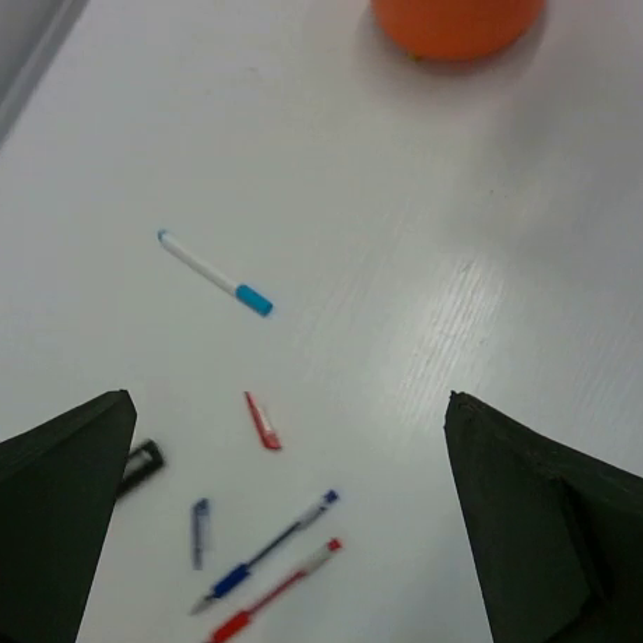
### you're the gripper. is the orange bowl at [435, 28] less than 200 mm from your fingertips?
No.

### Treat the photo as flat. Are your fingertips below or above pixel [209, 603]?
Above.

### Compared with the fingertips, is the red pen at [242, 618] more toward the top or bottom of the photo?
Bottom.

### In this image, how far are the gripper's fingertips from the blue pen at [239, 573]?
288 mm.

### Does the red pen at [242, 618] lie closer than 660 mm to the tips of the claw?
Yes.

